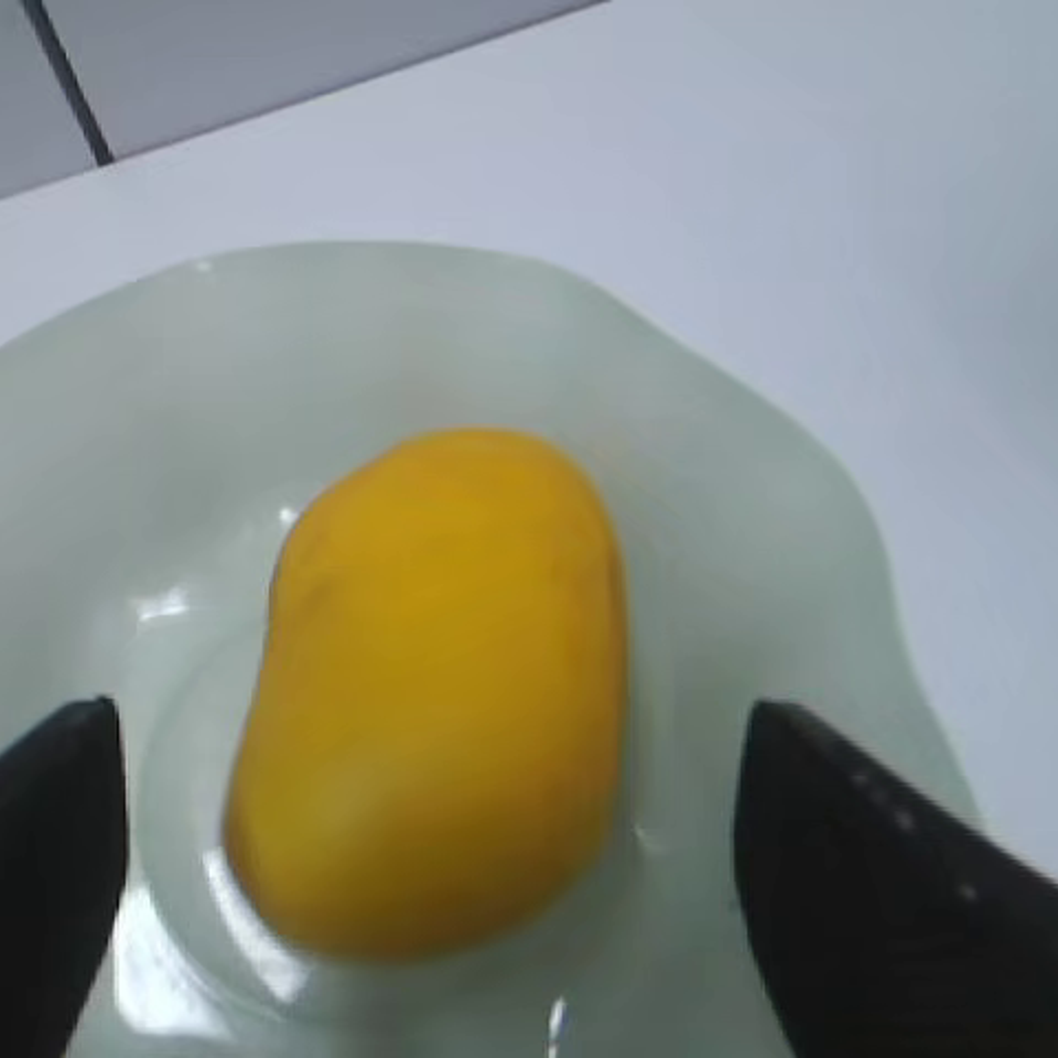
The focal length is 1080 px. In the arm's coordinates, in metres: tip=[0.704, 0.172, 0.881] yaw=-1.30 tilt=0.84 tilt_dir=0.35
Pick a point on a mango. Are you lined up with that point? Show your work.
Mango: pixel (435, 686)
Spot straight below the gripper: (449, 880)
Error right in the picture ≈ -0.002 m
Error up in the picture ≈ 0.030 m
Picture right, in the arm's axes = (cos(yaw), sin(yaw)) = (cos(-1.30), sin(-1.30)) = (0.267, -0.964)
Picture up, in the arm's axes = (-sin(yaw), cos(yaw)) = (0.964, 0.267)
Move = error right × picture right + error up × picture up = -0.002 × (0.267, -0.964) + 0.030 × (0.964, 0.267) = (0.028, 0.010) m
Goal = tip + move = (0.704, 0.172) + (0.028, 0.010) = (0.732, 0.182) m
Distance to move = √(0.028² + 0.010²) = 0.030 m
Lined up (within 0.02 m)? 0.030 ≥ 0.02, so no
